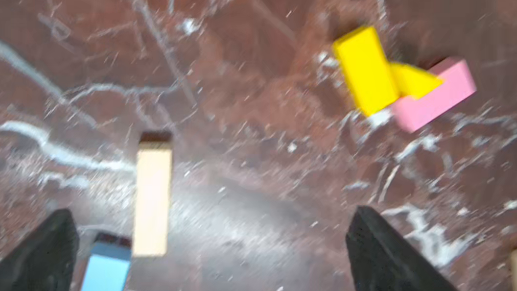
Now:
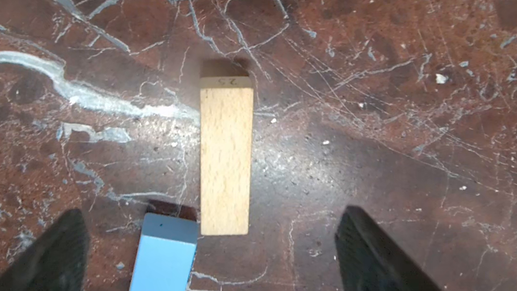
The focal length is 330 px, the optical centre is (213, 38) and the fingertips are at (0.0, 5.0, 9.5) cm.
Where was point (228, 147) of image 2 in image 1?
[154, 191]
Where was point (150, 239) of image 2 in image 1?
[96, 259]
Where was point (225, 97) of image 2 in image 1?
[154, 155]
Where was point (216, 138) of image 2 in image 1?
[147, 184]
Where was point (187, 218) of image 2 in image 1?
[124, 245]
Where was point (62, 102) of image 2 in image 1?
[45, 158]
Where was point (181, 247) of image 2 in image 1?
[118, 265]
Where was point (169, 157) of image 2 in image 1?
[114, 198]
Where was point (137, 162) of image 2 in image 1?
[92, 201]
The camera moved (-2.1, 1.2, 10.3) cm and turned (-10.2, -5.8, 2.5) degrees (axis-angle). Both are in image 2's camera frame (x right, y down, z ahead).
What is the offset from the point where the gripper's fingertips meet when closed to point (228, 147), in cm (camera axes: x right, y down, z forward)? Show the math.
Same point in image 1: (154, 191)
Lens distortion: small
Corrected for the turn = (154, 191) rotated by (10.2, 5.8, -2.5) degrees = (196, 125)
Parallax in x = 196 − 228 = -32 px
Pixels from centre = 196 − 213 = -17 px
Depth = (focal length × move right − pixels from centre × move ahead) ÷ parallax = (330 × (-2.1) − (-17) × 10.3) ÷ (-32) = (-693 − (-175.1)) ÷ (-32) = -517.9 ÷ (-32) = 16.2 cm
Right of the camera ≈ 0.7 cm
Down from the camera ≈ 5.0 cm
Offset = (right, down, depth) − fingertips = (0.7, 5.0, 16.2) − (0.0, 5.0, 9.5) = (0.7, 0.0, 6.7) cm
Between the fingers? no
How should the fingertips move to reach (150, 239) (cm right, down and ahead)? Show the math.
Same point in image 1: (96, 259)
Lens distortion: small, but non-square pixels can throw off triangulation
Depth by eye ≈ 16.8 cm
Right of the camera ≈ -3.2 cm
Down from the camera ≈ 9.6 cm
Offset = (right, down, depth) − fingertips = (-3.2, 9.6, 16.8) − (0.0, 5.0, 9.5) = (-3.2, 4.6, 7.3) cm
Between the fingers? no
